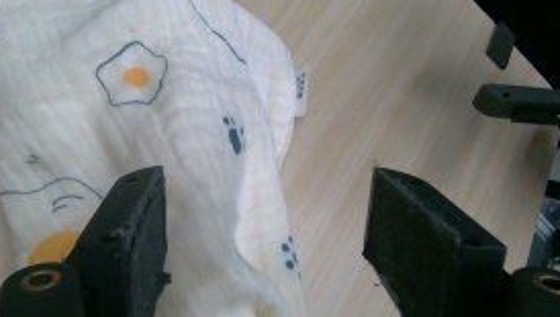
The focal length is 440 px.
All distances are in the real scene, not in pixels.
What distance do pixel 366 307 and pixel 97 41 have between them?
177 millimetres

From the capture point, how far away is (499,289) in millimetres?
73

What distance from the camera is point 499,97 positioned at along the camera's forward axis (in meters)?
0.24

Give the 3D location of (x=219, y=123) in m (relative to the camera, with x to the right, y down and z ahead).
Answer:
(-0.022, -0.013, 0.160)

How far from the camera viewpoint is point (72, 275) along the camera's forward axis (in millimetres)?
64

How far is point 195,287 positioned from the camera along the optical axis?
0.13 m

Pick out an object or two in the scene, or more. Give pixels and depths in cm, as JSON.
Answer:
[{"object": "cloth", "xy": [154, 121], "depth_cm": 15.2}]

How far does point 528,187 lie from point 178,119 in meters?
0.29

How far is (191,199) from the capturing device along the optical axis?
13.9cm

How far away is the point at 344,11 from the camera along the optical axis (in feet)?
0.98

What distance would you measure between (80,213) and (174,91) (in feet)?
0.18

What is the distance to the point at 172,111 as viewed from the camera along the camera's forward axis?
6.00 inches

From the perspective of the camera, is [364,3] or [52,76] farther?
[364,3]

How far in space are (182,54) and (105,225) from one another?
110mm

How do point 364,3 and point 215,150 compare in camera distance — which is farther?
point 364,3

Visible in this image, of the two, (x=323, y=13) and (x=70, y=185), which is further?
(x=323, y=13)

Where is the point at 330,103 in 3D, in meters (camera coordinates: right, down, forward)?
(0.028, -0.032, 0.263)

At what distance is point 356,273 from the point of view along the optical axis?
23.1 centimetres
